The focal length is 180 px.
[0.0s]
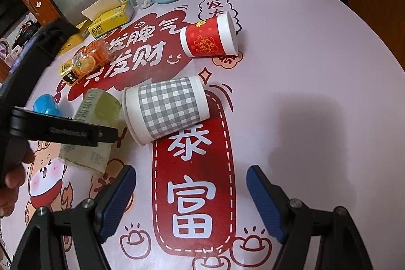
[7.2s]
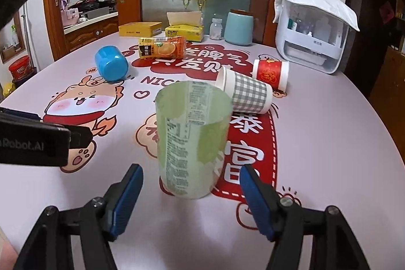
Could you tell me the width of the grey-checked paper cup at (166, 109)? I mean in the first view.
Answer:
5.7 cm
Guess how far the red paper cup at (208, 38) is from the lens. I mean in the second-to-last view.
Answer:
22.5 cm
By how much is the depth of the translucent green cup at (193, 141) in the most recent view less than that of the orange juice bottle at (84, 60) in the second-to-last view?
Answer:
19.5 cm
